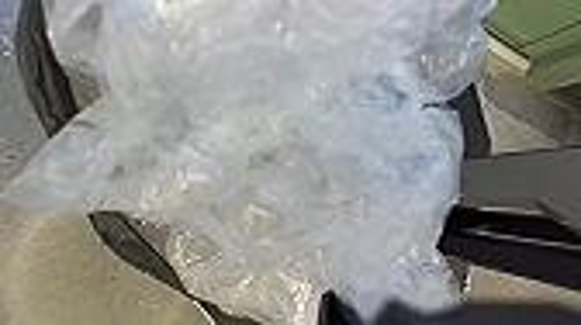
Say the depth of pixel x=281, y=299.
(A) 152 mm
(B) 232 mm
(A) 152 mm

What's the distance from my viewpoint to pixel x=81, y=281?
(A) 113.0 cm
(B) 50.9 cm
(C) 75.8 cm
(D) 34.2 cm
(B) 50.9 cm

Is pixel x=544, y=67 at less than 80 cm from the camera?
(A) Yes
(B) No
(B) No

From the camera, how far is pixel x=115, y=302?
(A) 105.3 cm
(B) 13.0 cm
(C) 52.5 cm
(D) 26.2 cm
(C) 52.5 cm

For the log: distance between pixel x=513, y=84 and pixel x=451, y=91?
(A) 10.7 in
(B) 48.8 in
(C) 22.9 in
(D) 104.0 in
(B) 48.8 in

